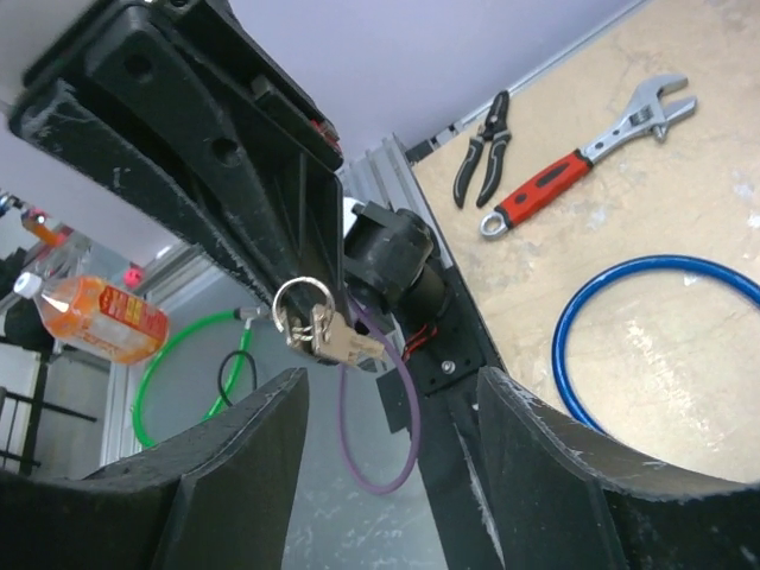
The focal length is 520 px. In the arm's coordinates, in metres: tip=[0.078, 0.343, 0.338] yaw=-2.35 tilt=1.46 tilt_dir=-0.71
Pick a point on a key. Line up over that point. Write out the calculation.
Key: pixel (340, 344)
Going straight down, the gripper lands at: (624, 548)
Offset right in the picture ≈ -0.028 m
Offset up in the picture ≈ 0.026 m
Picture right, in the arm's axes = (cos(yaw), sin(yaw)) = (cos(-2.35), sin(-2.35)) = (-0.703, -0.711)
Picture up, in the arm's axes = (-sin(yaw), cos(yaw)) = (0.711, -0.703)
Move = offset right * picture right + offset up * picture up = -0.028 * (-0.703, -0.711) + 0.026 * (0.711, -0.703) = (0.038, 0.002) m
New position = tip + move = (0.078, 0.343) + (0.038, 0.002) = (0.116, 0.345) m
Distance to move = sqrt(0.038^2 + 0.002^2) = 0.038 m
Lined up to begin with (within 0.02 m)? 0.038 >= 0.02, so no
